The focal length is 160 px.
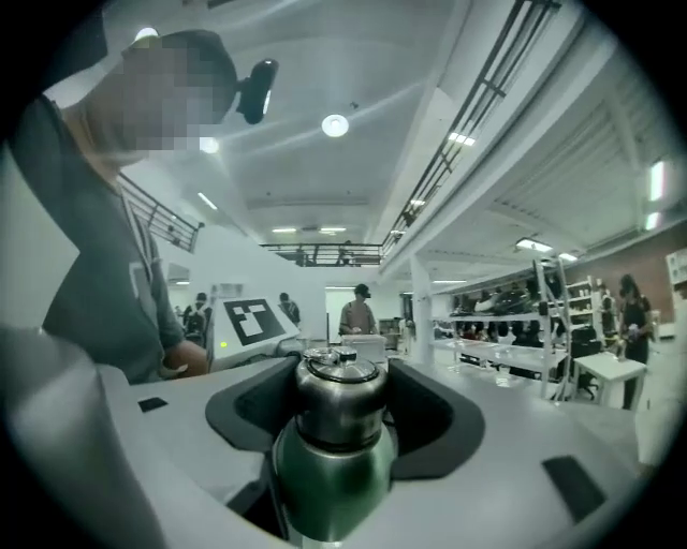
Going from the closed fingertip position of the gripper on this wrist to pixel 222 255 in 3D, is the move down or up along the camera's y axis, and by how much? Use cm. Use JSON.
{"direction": "up", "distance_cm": 70.8}

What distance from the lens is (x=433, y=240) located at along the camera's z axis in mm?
2377

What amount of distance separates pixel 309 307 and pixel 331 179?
4.062 m

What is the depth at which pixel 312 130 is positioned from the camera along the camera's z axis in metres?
3.014

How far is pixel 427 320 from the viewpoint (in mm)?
2665

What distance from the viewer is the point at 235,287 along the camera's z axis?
3588 millimetres

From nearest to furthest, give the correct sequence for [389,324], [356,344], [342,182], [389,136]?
[356,344], [389,136], [342,182], [389,324]

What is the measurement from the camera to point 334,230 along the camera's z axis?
25.889 feet

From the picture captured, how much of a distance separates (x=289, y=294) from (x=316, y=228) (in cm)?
497.2

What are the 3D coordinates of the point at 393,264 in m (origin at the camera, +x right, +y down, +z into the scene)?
(1.323, -0.411, 4.207)

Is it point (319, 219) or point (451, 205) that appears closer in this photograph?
point (451, 205)

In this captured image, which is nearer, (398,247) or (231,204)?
(398,247)

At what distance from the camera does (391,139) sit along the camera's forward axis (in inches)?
122.78

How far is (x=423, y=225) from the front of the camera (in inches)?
97.29

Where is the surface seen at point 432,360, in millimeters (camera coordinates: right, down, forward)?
(1566, 1442, 2499)

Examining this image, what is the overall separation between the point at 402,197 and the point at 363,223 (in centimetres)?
258.2

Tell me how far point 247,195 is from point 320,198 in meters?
2.778

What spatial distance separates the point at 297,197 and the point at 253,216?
245.5 centimetres

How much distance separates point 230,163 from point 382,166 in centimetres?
451.8

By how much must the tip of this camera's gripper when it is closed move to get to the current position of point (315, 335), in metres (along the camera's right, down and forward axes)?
(-0.647, 1.211, 3.450)

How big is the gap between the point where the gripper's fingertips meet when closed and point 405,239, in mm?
3389

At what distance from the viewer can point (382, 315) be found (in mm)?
6442

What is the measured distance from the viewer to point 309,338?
3516mm

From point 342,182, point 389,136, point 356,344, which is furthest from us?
point 342,182

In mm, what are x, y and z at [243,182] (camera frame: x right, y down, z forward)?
(-3389, -3272, 4469)

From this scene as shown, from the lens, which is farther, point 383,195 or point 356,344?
point 383,195

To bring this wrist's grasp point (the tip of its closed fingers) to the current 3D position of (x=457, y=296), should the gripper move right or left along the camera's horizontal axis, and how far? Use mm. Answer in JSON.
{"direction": "right", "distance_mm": 2086}
